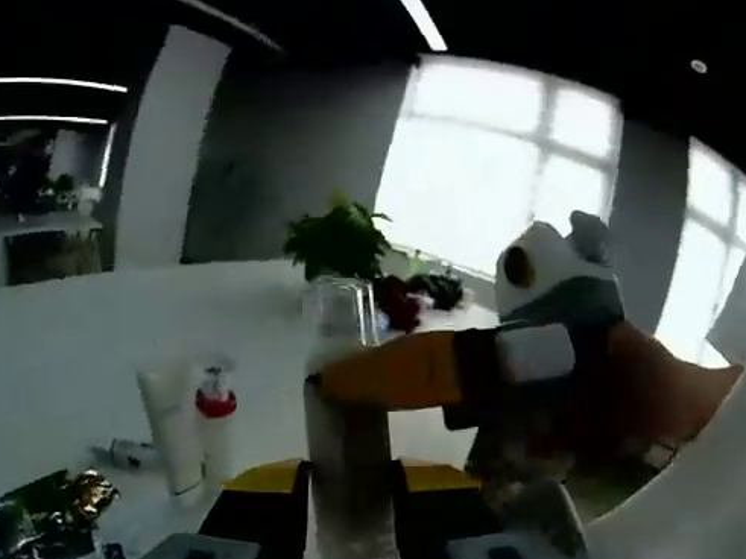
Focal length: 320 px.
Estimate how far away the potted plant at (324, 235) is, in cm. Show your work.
True size ~ 32.0 cm
Edge pixels: (287, 235), (383, 235)
Size in the image = 383 - 287 = 96 px
Distance = focal length * true size / size in the image = 320 * 32.0 / 96 = 106.7 cm
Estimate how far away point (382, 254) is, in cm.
103.6
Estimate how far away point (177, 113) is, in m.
1.99
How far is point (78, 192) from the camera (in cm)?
315.4
